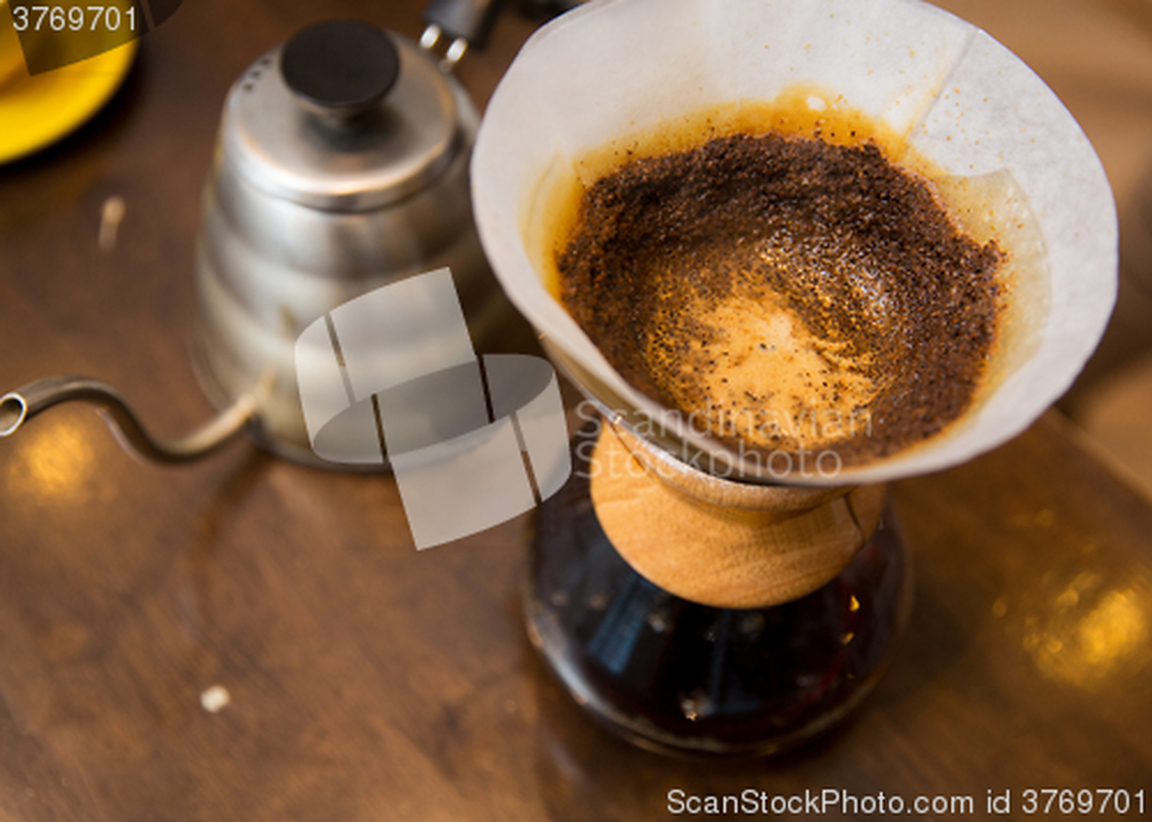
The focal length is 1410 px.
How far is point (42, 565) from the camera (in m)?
0.66
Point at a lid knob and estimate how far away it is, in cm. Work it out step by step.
Location: (339, 67)
Endpoints: (282, 70), (399, 63)
Apparent size = √((399 − 282)² + (70 − 63)²) = 117 px
Actual size ≈ 4.8 cm
Depth = focal length × actual size ÷ apparent size = 1410 × 4.8 ÷ 117 = 57.8 cm
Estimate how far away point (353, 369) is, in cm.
63.9
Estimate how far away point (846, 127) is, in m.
0.51
